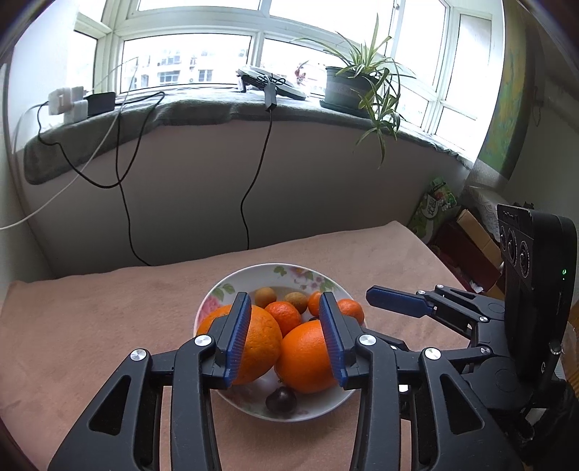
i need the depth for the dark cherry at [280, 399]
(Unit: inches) About 5.6 in.
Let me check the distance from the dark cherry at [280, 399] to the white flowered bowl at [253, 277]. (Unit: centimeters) About 14.2 cm.
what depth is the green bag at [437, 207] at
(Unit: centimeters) About 67.6 cm.
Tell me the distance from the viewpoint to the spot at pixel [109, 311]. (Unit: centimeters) About 19.7 cm.
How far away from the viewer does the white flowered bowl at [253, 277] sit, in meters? About 0.254 m.
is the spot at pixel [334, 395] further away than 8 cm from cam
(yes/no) Yes.
